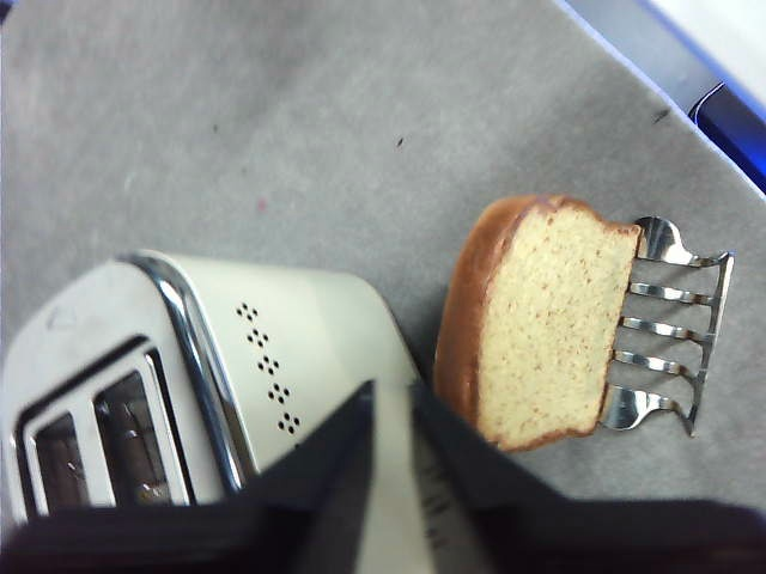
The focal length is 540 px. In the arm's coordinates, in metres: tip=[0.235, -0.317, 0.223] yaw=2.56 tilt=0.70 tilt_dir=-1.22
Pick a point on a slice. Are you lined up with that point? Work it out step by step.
Slice: at (535, 295)
Spot straight below the gripper: (558, 356)
Offset right in the image ≈ -0.001 m
Offset up in the image ≈ 0.027 m
Image right, in the arm's axes = (cos(yaw), sin(yaw)) = (cos(2.56), sin(2.56)) = (-0.836, 0.549)
Image up, in the arm's axes = (-sin(yaw), cos(yaw)) = (-0.549, -0.836)
Move = offset right × image right + offset up × image up = -0.001 × (-0.836, 0.549) + 0.027 × (-0.549, -0.836) = (-0.014, -0.023) m
Target = tip + move = (0.235, -0.317) + (-0.014, -0.023) = (0.221, -0.340) m
Length of the move = √((-0.014)² + (-0.023)²) = 0.027 m
Lined up (within 0.02 m)? 0.027 ≥ 0.02, so no
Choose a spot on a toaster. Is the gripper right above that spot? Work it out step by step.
Toaster: at (171, 373)
Spot straight below the gripper: (558, 356)
Offset right in the image ≈ -0.121 m
Offset up in the image ≈ -0.003 m
Image right, in the arm's axes = (cos(yaw), sin(yaw)) = (cos(2.56), sin(2.56)) = (-0.836, 0.549)
Image up, in the arm's axes = (-sin(yaw), cos(yaw)) = (-0.549, -0.836)
Move = offset right × image right + offset up × image up = -0.121 × (-0.836, 0.549) + (-0.003) × (-0.549, -0.836) = (0.103, -0.064) m
Target = tip + move = (0.235, -0.317) + (0.103, -0.064) = (0.338, -0.381) m
Length of the move = √(0.103² + (-0.064)²) = 0.121 m
Lined up (within 0.02 m)? 0.121 ≥ 0.02, so no
